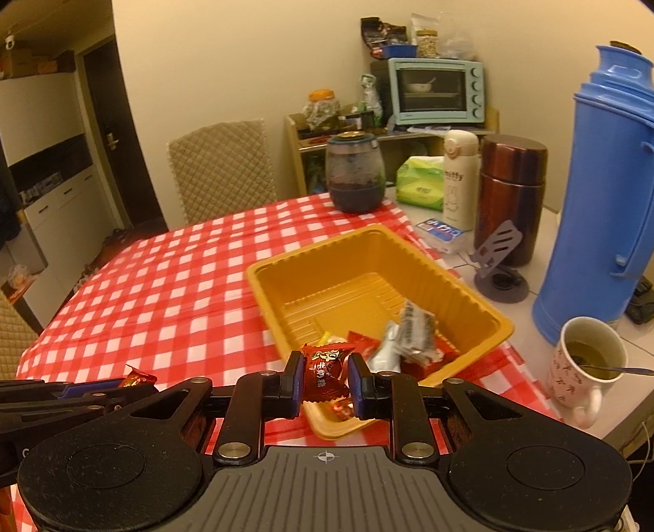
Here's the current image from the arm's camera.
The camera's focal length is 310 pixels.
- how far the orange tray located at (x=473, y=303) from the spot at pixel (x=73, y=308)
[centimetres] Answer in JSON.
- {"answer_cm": 74.5}
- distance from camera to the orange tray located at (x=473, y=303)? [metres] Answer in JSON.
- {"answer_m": 0.305}
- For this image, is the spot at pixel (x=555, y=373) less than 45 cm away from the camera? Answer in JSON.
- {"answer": true}
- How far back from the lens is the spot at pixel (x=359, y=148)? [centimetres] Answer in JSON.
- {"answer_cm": 59.1}
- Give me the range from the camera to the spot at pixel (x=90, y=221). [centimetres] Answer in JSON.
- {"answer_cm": 228.3}
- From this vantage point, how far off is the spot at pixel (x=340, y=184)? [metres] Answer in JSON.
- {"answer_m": 0.628}
